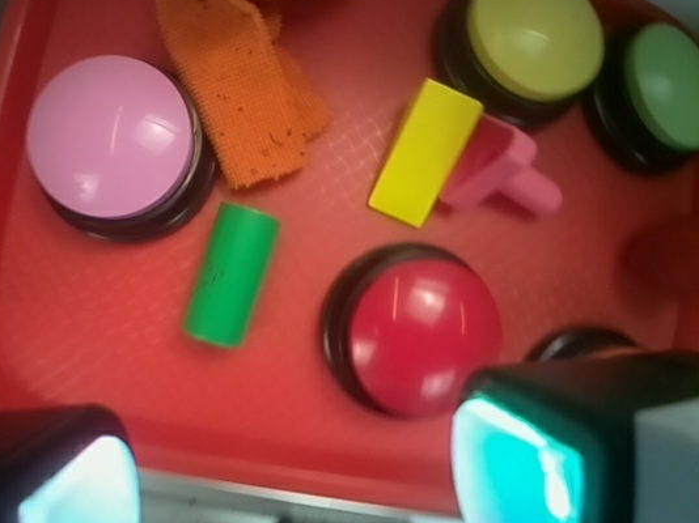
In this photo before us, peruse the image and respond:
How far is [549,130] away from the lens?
0.811ft

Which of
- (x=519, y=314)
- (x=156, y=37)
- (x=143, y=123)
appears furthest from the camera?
(x=519, y=314)

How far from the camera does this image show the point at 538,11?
0.697 ft

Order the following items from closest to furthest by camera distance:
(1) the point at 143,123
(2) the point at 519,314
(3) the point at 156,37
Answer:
1. (1) the point at 143,123
2. (3) the point at 156,37
3. (2) the point at 519,314

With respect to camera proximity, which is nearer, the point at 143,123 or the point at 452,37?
the point at 143,123

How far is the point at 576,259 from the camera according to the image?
24.8 cm

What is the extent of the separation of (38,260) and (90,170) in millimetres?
61

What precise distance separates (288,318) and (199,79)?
0.388 ft

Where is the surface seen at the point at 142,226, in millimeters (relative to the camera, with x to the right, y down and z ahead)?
(-92, -16, 184)

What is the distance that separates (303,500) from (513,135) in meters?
0.197

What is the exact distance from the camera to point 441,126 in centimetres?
21.1

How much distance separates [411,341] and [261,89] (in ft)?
0.427

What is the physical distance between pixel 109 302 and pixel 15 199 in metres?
0.068

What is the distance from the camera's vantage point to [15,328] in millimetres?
185

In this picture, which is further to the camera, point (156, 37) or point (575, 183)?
point (575, 183)

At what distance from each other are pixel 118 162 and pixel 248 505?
173 millimetres

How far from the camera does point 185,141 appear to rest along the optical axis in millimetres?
177

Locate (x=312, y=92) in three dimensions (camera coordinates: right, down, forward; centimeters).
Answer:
(-1.8, -8.5, 21.6)

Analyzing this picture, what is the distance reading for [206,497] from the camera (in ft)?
0.653

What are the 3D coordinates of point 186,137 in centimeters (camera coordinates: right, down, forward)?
(-6.8, -5.3, 17.7)

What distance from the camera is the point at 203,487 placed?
0.652 ft

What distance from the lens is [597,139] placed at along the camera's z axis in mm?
252
